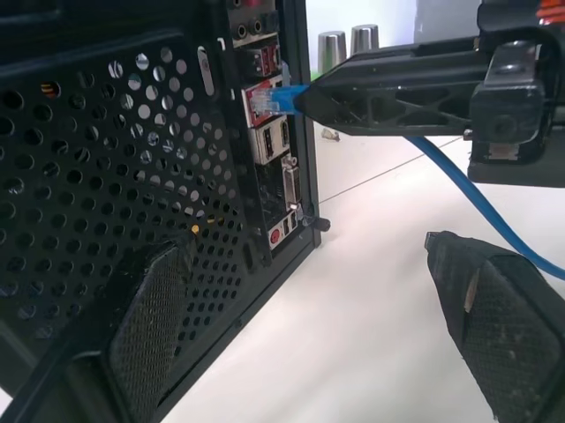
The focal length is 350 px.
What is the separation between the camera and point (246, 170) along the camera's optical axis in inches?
6.99

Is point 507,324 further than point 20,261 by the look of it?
No

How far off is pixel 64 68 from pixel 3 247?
5.5 centimetres

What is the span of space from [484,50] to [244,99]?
0.334 ft

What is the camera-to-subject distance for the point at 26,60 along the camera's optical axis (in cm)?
9.3

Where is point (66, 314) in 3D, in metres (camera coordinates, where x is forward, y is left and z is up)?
(0.120, 0.075, -0.035)

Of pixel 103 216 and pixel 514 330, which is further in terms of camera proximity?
pixel 103 216

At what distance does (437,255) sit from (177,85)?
110mm

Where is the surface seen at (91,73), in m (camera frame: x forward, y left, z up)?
(0.107, 0.060, 0.044)

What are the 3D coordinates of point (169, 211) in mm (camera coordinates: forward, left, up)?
(146, 48, 1)

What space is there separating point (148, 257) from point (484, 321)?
2.88 inches

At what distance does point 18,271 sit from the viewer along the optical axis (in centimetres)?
10.4

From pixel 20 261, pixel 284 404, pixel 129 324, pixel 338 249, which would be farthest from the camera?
pixel 338 249

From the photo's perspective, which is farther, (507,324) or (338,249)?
(338,249)

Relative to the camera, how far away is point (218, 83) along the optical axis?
0.486 ft

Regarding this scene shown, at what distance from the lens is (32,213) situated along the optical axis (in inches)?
4.07

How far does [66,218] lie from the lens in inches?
4.40

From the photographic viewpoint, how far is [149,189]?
136 mm

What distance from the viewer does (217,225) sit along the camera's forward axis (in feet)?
0.57

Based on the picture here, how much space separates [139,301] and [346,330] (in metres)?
0.17

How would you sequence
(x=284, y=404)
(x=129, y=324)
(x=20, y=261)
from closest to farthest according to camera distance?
1. (x=129, y=324)
2. (x=20, y=261)
3. (x=284, y=404)

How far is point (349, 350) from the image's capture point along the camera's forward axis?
19.7 cm

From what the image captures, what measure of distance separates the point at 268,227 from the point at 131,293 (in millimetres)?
147
